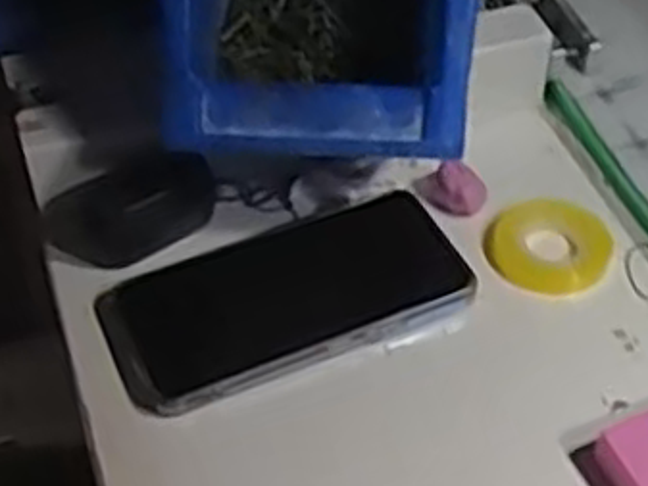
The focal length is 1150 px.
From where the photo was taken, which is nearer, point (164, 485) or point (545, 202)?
point (164, 485)

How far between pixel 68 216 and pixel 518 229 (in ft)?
0.667

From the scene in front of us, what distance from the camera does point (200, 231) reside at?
1.730ft

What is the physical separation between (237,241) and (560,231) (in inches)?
5.76

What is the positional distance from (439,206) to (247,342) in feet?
0.427

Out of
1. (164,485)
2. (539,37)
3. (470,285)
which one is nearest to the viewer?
(164,485)

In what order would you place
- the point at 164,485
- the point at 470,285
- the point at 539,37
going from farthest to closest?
the point at 539,37
the point at 470,285
the point at 164,485

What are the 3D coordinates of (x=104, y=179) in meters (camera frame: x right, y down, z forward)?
(-0.099, -0.029, 0.519)

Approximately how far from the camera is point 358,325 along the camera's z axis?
475 mm

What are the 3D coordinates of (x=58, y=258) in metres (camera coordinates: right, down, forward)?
(-0.119, 0.007, 0.515)

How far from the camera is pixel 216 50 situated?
51.5cm

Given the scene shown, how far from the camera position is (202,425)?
1.507 ft

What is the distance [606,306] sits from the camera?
1.625 ft

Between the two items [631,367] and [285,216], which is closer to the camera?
[631,367]

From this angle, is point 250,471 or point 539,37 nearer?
point 250,471

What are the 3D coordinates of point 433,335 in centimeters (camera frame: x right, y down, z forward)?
(4.6, 3.9, 48.8)

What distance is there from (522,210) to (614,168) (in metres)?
0.045

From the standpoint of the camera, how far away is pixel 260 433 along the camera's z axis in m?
0.458

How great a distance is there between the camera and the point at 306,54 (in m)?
0.517

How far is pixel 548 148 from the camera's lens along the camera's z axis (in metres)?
0.565

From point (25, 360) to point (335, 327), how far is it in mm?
173

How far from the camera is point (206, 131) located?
0.459 m

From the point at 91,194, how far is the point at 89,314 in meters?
0.055
